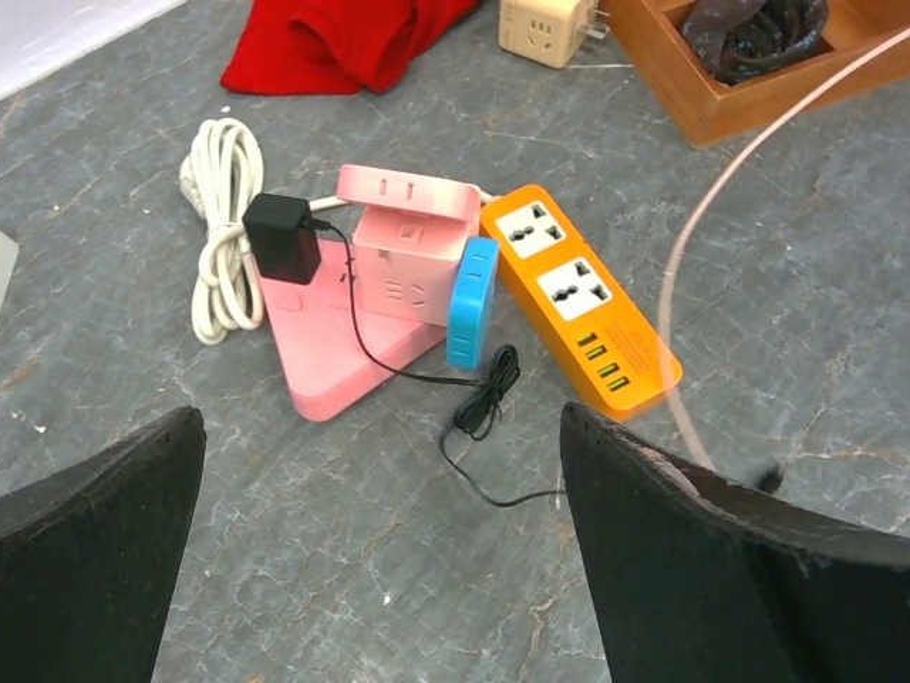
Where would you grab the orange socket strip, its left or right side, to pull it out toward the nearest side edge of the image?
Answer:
Right.
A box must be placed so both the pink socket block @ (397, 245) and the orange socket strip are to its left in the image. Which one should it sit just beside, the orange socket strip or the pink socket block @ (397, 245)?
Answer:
The orange socket strip.
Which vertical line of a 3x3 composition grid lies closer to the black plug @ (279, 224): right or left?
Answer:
Left.
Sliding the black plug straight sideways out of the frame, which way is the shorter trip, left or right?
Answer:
Left.
